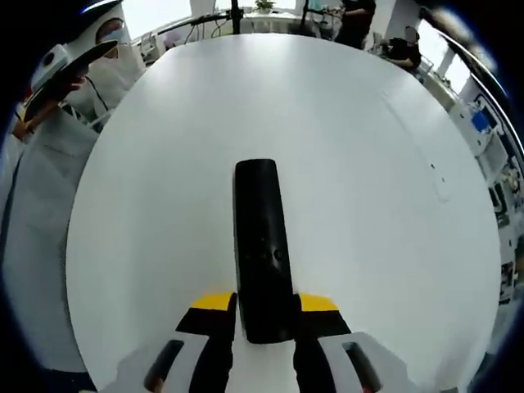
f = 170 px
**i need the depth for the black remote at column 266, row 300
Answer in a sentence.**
Measured from the camera, the black remote at column 266, row 300 is 10.8cm away.

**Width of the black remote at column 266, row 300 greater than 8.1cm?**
no

